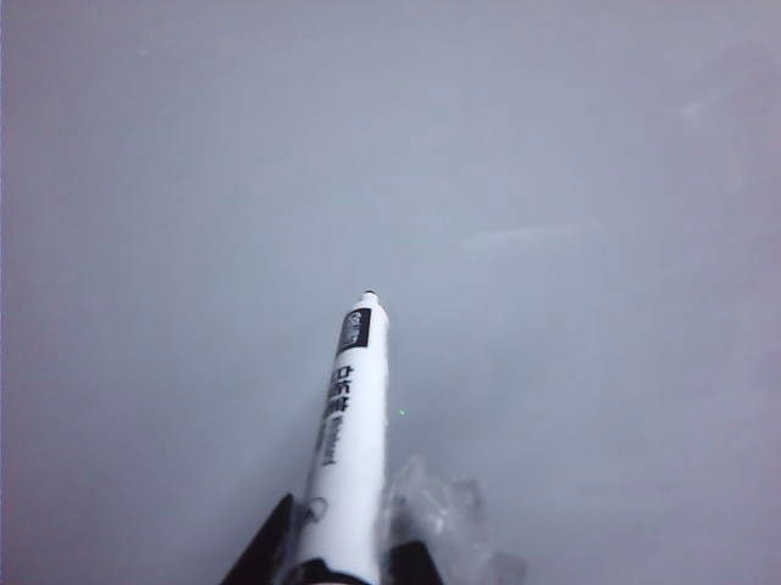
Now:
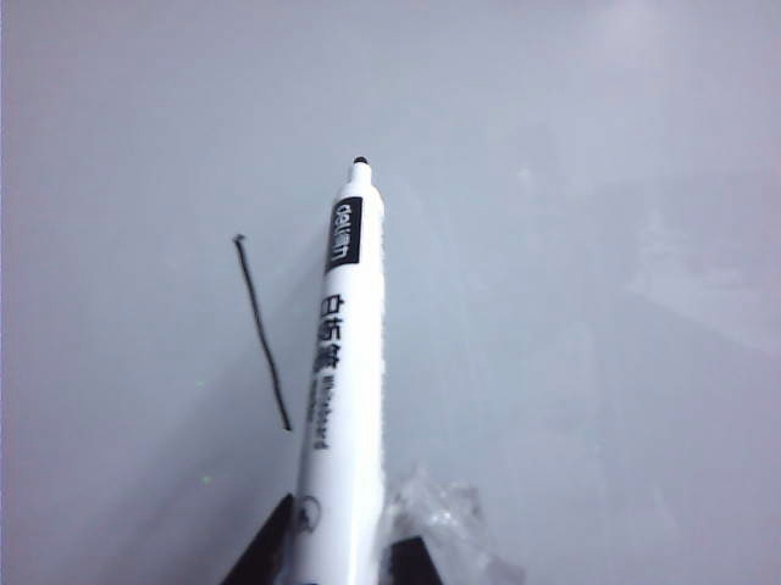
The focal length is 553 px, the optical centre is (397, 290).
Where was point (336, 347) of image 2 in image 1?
moved
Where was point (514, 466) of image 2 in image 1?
out of view
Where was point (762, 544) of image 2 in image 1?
out of view
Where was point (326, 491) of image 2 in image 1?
moved
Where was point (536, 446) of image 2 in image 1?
out of view
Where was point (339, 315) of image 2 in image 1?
moved
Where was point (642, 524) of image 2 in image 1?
out of view
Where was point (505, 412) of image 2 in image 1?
out of view
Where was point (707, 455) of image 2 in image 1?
out of view
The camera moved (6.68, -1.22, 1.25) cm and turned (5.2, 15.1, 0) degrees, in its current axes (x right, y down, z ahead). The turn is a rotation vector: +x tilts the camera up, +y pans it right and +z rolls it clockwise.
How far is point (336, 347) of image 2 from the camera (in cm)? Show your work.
Match in image 1: it moved, so can't triangulate
Depth by eye ≈ 10.9 cm
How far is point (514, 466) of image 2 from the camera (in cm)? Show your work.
Match in image 1: out of view, so can't triangulate
Depth by eye ≈ 20.5 cm
